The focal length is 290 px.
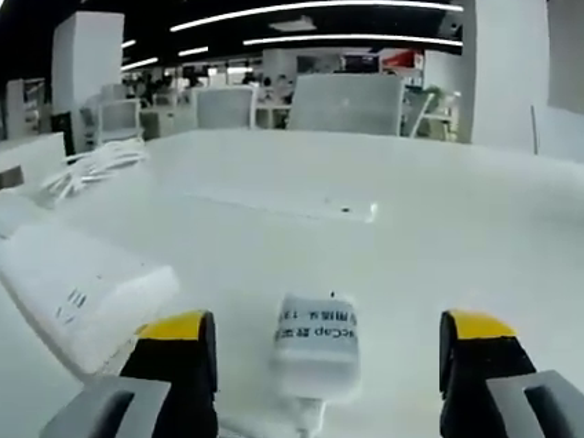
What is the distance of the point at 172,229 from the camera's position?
27.5 cm

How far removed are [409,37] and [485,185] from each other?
431.3 centimetres

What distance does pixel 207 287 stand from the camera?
0.197 meters

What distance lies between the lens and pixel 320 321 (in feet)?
0.374

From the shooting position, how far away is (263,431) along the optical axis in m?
0.101

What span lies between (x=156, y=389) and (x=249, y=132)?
84.3 cm

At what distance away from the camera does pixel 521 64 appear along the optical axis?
1.721m

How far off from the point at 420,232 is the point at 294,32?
473.1cm

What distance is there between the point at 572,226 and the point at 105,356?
46.0cm

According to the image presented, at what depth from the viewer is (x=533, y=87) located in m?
1.762

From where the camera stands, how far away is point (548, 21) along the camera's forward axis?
1.521 m

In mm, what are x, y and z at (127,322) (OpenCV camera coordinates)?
(-94, 60, 139)

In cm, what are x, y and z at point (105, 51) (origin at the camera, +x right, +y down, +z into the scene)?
(-346.4, -280.0, 374.5)

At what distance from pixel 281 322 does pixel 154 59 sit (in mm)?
5830

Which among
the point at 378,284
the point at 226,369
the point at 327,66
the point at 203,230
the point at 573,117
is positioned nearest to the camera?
the point at 226,369

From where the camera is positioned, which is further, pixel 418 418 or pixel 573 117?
pixel 573 117

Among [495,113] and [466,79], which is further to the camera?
[466,79]

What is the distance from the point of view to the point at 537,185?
0.371 metres

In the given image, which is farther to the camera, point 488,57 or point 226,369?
point 488,57

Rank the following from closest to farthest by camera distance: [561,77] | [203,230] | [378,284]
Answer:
1. [378,284]
2. [203,230]
3. [561,77]

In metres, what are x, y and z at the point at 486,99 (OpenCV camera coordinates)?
(1.736, -1.052, 2.018)

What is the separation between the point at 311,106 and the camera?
1.139m

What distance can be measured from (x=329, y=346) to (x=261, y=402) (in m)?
0.049
